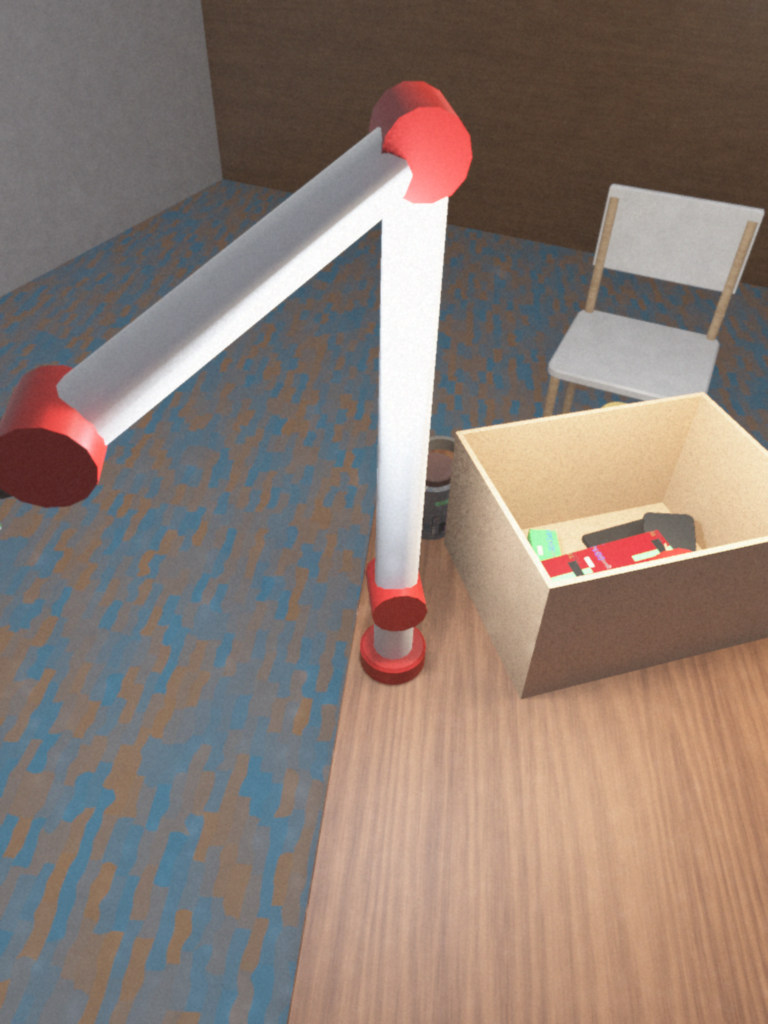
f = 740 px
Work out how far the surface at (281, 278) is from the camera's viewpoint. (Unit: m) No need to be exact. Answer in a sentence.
Along the camera's viewing axis, the surface at (281, 278) is 0.5 m out.
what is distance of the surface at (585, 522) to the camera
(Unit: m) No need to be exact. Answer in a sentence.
Measured from the camera, the surface at (585, 522) is 1.2 m away.
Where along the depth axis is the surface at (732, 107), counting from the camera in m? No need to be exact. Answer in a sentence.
The surface at (732, 107) sits 3.2 m from the camera.
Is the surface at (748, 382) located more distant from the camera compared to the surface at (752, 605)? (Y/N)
Y.
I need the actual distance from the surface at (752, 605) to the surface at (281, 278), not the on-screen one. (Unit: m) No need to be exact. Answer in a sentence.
The 3D distance between the surface at (752, 605) and the surface at (281, 278) comes to 0.8 m.
